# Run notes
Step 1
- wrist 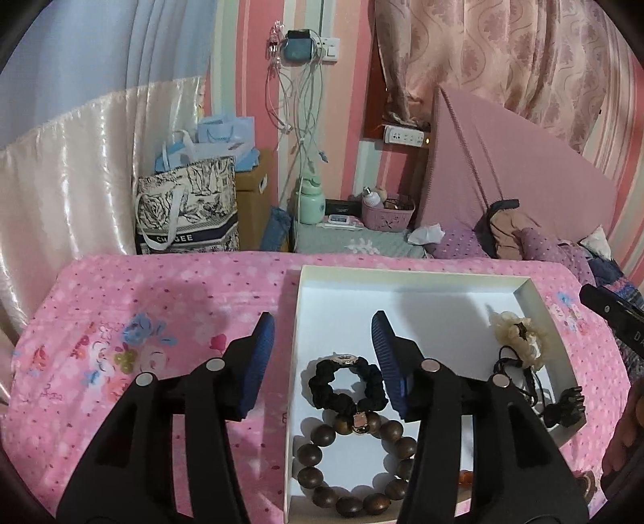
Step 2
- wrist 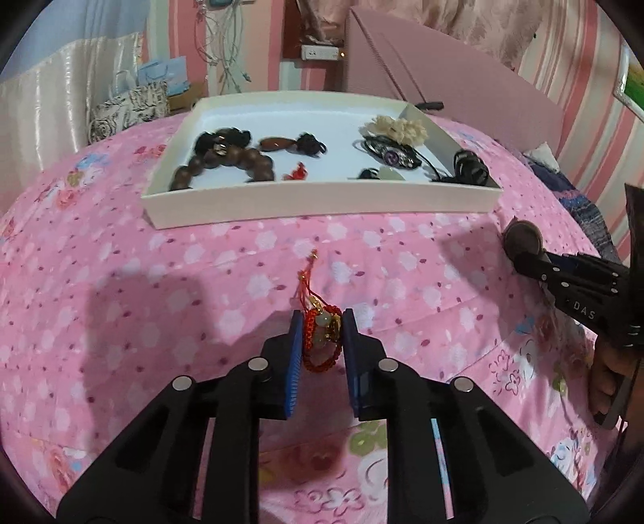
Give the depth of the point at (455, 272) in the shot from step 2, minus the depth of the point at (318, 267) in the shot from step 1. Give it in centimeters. -9.0 centimetres
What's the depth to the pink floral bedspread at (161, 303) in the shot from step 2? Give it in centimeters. 12.9 centimetres
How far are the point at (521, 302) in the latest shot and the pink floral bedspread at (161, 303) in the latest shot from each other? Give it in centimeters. 26.7 centimetres
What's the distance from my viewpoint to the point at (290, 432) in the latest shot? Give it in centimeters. 9.6 centimetres
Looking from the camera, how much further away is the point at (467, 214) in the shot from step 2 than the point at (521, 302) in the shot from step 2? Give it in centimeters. 6.4 centimetres
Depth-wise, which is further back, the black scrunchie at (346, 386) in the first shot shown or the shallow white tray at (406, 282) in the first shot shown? The shallow white tray
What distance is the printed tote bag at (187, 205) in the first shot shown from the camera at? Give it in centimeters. 47.2 centimetres
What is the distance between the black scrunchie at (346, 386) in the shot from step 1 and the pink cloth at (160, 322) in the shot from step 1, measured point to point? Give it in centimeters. 19.3 centimetres
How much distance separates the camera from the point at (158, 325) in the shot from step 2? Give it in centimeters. 12.0 centimetres
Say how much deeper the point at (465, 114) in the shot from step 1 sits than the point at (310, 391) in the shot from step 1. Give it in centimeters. 46.3 centimetres
